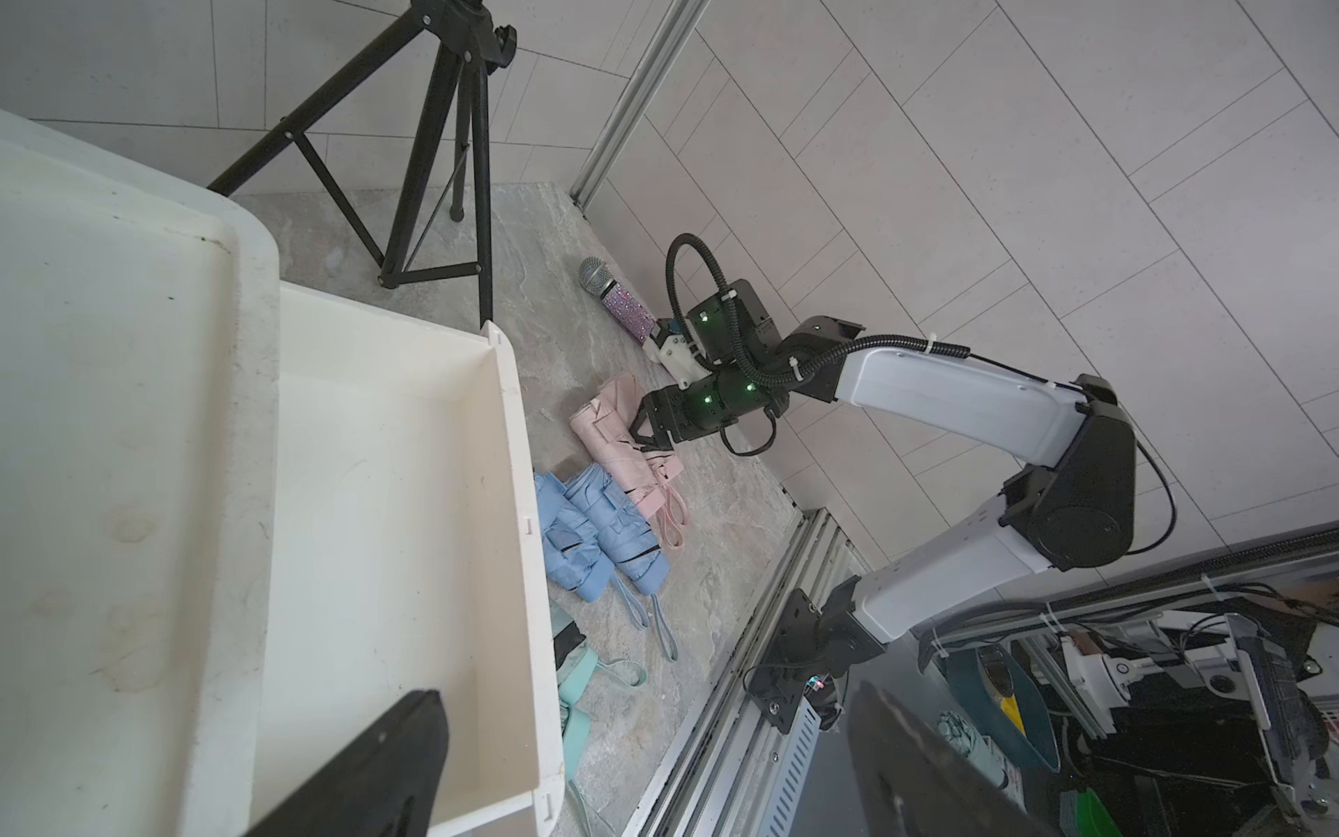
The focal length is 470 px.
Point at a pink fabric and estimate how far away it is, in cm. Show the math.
Pixel: (644, 472)
Opposite edges: (597, 394), (688, 519)
Apparent size = √((688 − 597)² + (519 − 394)²) = 155 px
Real size ≈ 20.9 cm
Distance from the camera = focal length × real size ÷ apparent size = 470 × 20.9 ÷ 155 = 63.4 cm
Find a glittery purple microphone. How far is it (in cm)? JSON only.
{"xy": [597, 280], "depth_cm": 72.7}
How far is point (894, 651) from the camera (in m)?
0.79
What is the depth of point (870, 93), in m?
0.61
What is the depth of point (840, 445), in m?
0.82
